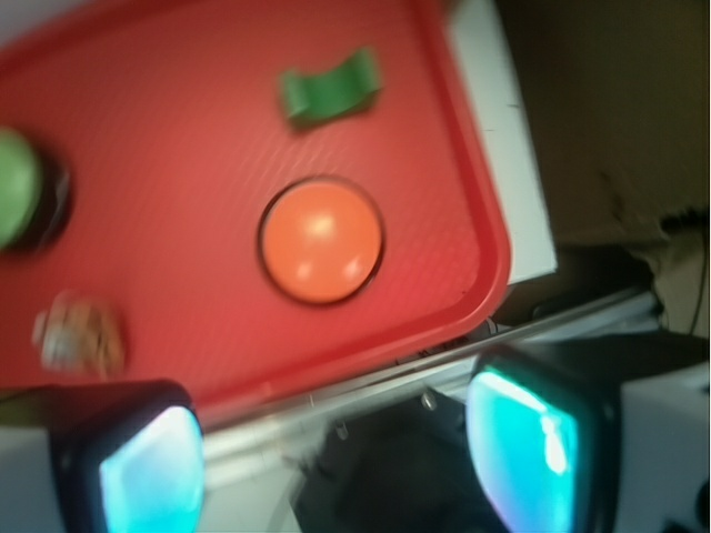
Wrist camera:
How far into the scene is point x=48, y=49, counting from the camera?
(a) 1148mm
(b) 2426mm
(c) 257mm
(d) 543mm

c

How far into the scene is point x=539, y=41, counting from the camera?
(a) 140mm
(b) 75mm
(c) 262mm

c

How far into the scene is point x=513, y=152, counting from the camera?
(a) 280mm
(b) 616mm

a

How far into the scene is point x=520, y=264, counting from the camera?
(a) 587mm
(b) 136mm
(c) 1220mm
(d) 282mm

d

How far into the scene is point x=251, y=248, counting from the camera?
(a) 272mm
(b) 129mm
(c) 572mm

a

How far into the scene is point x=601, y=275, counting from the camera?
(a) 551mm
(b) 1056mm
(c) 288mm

c

